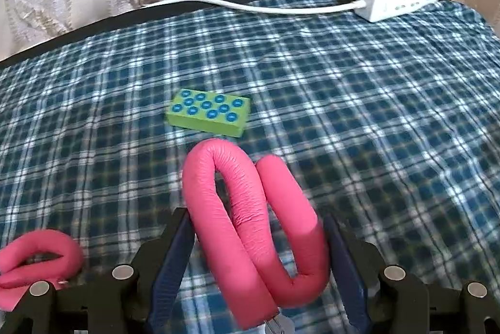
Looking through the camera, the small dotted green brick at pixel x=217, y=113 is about 0.220 m away.
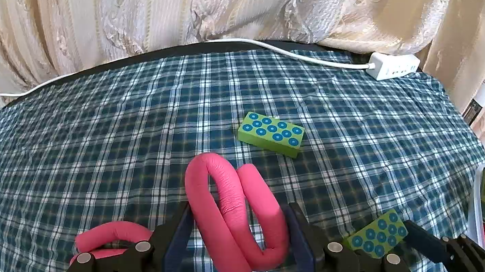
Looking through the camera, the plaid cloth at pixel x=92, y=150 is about 0.199 m away.
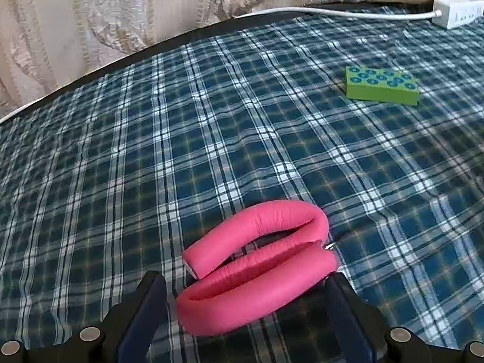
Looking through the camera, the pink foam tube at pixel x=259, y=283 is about 0.112 m away.
